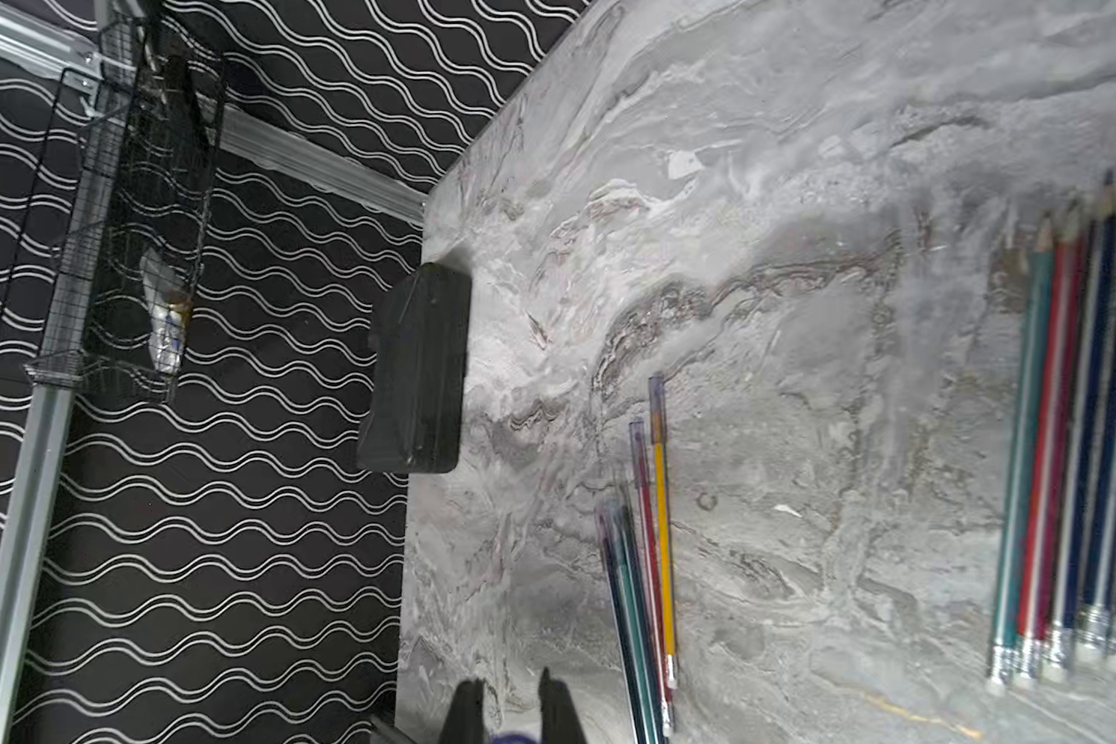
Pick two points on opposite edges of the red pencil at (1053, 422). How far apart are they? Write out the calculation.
Actual size: about 18.3 cm
Edges: (1026, 684), (1076, 201)
Size in the image = sqrt((1076 - 1026)^2 + (684 - 201)^2) = 486 px
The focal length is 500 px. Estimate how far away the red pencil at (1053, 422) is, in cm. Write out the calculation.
Distance = focal length * actual size / size in the image = 500 * 18.3 / 486 = 18.8 cm
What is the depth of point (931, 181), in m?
0.248
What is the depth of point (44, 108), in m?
0.581
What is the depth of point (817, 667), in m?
0.261
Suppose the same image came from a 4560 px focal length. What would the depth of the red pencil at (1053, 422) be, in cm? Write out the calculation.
Distance = focal length * actual size / size in the image = 4560 * 18.3 / 486 = 171.7 cm
